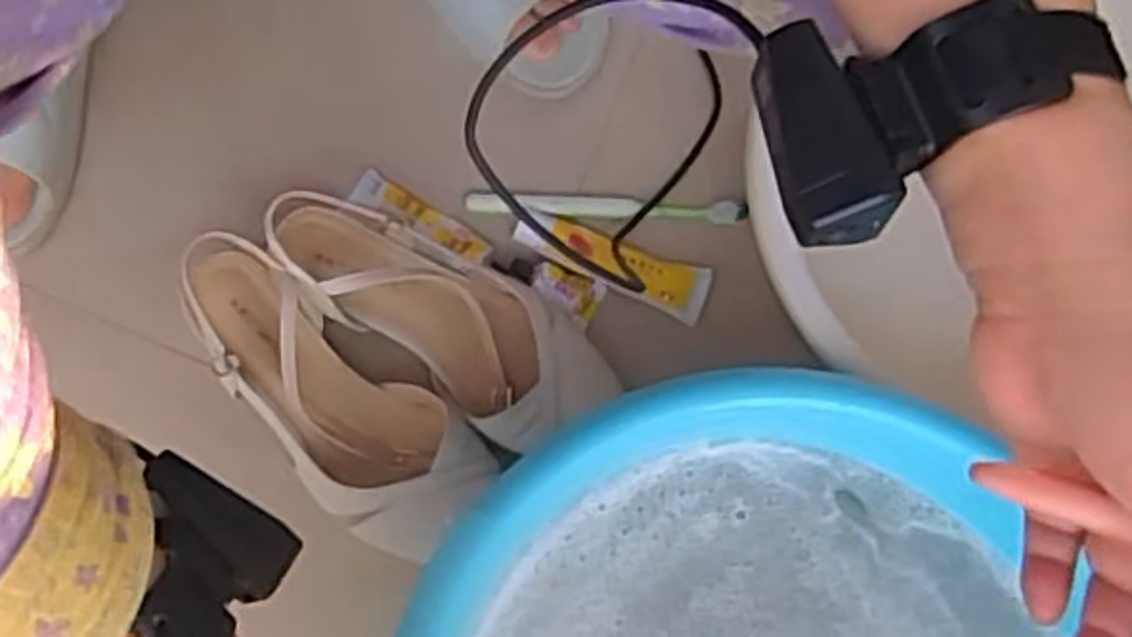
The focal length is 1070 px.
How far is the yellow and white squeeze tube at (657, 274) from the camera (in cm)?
68.3
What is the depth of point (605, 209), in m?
0.698
